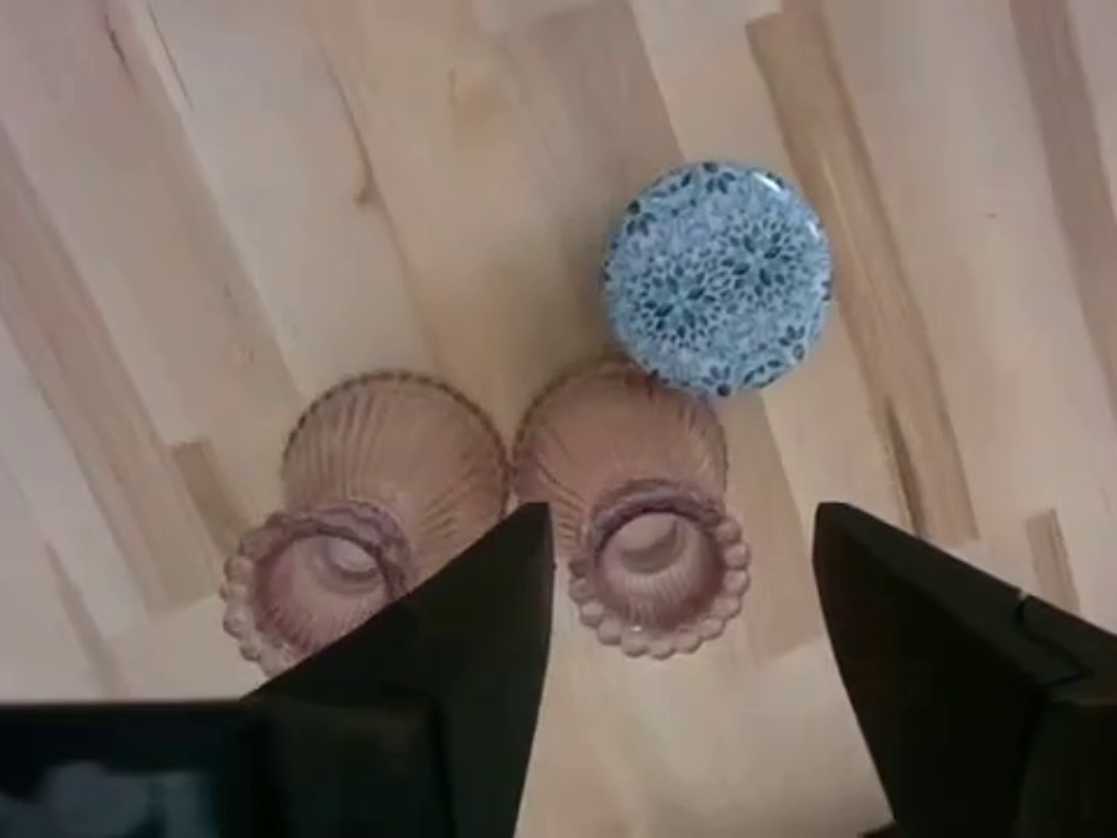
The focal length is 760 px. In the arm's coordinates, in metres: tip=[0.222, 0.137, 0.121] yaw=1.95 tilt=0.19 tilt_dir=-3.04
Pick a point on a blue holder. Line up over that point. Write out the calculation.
Blue holder: pixel (720, 278)
Going straight down, the gripper lands at: (645, 411)
Offset right in the image ~ 0.017 m
Offset up in the image ~ 0.038 m
Image right, in the arm's axes = (cos(yaw), sin(yaw)) = (cos(1.95), sin(1.95)) = (-0.370, 0.929)
Image up, in the arm's axes = (-sin(yaw), cos(yaw)) = (-0.929, -0.370)
Move = offset right * image right + offset up * image up = 0.017 * (-0.370, 0.929) + 0.038 * (-0.929, -0.370) = (-0.042, 0.002) m
New position = tip + move = (0.222, 0.137) + (-0.042, 0.002) = (0.180, 0.139) m
Length of the move = sqrt((-0.042)**2 + 0.002**2) = 0.042 m
Lined up already (within 0.02 m)? 0.042 >= 0.02, so no
